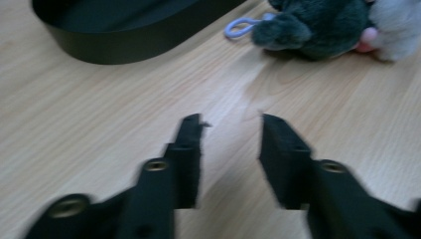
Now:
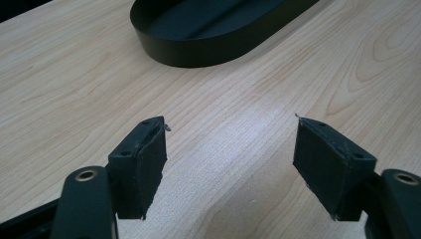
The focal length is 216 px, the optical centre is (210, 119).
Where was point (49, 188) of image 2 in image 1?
out of view
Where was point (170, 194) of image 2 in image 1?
hidden
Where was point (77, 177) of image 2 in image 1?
on the gripper
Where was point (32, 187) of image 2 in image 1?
out of view
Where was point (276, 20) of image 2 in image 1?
[204, 14]
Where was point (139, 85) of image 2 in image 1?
[42, 83]
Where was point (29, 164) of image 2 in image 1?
out of view
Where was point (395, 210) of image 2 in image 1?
on the gripper
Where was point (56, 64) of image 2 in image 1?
out of view
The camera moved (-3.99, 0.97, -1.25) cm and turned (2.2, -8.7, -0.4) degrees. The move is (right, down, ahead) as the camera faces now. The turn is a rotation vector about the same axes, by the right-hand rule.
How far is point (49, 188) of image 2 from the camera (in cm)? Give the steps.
In image 1: out of view, so can't triangulate
Depth: about 15.2 cm
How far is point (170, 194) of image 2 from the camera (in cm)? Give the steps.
In image 1: hidden, so can't triangulate
Depth: about 13.8 cm
